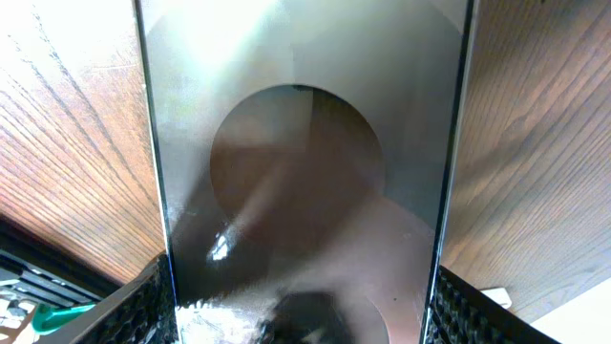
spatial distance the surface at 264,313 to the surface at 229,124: 5.7 cm
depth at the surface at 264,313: 9.3 cm
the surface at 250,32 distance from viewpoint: 7.2 cm
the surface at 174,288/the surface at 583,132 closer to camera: the surface at 174,288
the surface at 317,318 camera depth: 9.3 cm
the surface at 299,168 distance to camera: 8.2 cm
